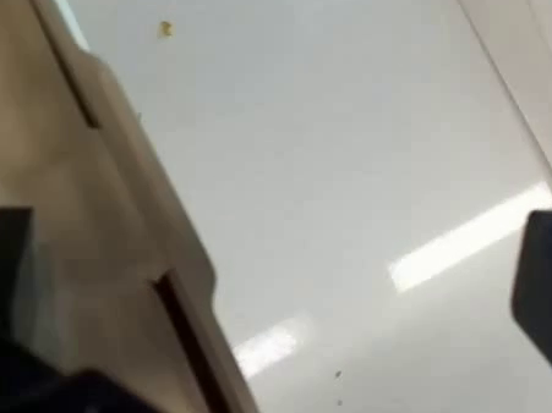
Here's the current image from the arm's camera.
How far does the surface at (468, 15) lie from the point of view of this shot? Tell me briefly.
It's about 39.9 centimetres away.
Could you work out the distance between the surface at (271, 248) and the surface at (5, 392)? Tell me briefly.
~24.5 centimetres
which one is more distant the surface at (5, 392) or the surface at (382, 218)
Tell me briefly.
The surface at (382, 218) is more distant.
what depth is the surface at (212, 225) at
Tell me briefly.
About 32.6 centimetres from the camera.
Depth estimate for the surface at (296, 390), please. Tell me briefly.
The depth is 33.6 centimetres.
